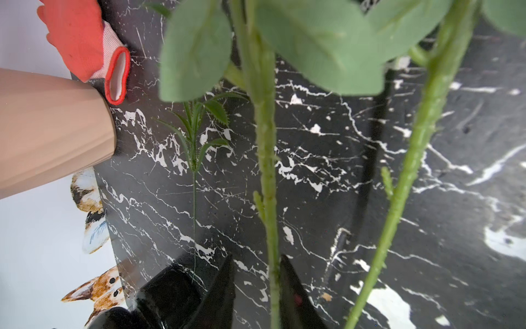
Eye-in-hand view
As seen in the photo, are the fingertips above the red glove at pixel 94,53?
no
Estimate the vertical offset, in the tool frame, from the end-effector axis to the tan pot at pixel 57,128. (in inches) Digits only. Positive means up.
1.0
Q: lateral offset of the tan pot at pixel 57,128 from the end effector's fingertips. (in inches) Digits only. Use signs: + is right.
-8.7
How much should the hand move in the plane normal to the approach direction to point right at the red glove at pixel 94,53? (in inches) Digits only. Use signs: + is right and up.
(-7.1, 3.8)
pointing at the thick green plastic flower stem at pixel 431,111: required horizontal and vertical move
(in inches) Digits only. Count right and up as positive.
(3.1, 2.7)
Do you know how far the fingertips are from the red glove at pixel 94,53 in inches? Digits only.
10.5
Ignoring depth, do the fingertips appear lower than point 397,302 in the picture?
no
